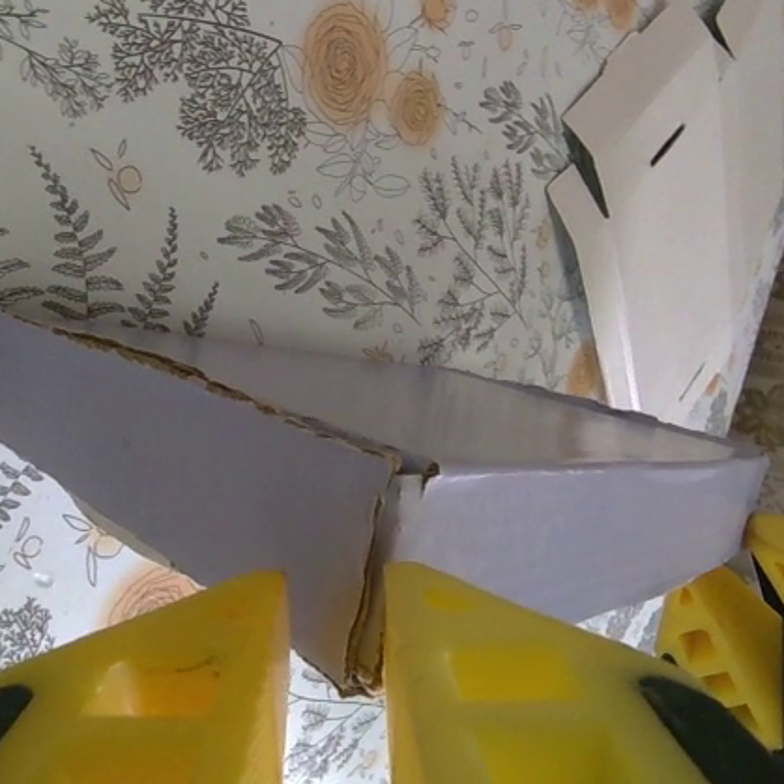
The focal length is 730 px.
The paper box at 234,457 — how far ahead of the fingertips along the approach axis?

2.1 cm

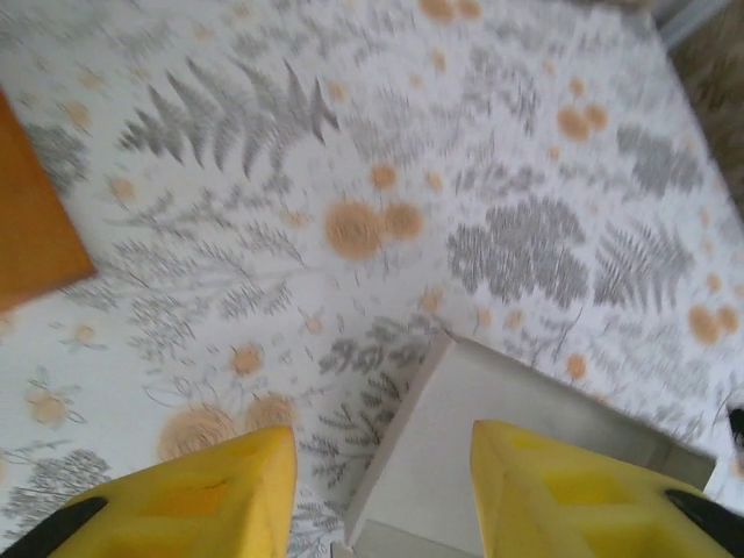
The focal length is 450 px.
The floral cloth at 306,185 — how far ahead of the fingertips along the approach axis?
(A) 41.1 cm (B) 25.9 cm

(B)

